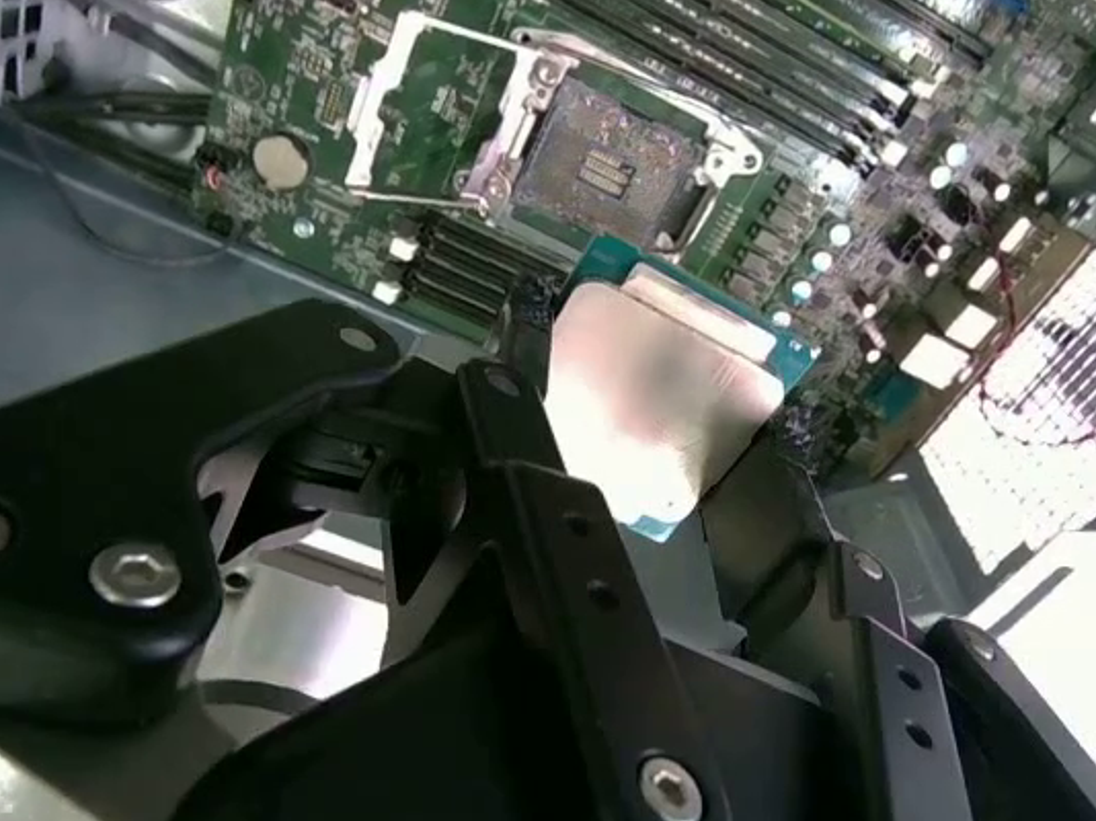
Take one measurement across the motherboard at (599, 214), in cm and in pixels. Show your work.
Real size ≈ 33.0 cm
Opposite edges: (202, 214), (1047, 214)
Size in the image = 1047 - 202 = 845 px
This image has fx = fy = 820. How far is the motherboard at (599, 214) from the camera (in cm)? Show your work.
Distance = focal length × real size / size in the image = 820 × 33.0 / 845 = 32.0 cm
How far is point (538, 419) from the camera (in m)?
0.10
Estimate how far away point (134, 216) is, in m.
0.31
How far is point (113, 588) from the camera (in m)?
0.06
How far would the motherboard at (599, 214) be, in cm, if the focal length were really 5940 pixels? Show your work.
Distance = focal length × real size / size in the image = 5940 × 33.0 / 845 = 232.0 cm
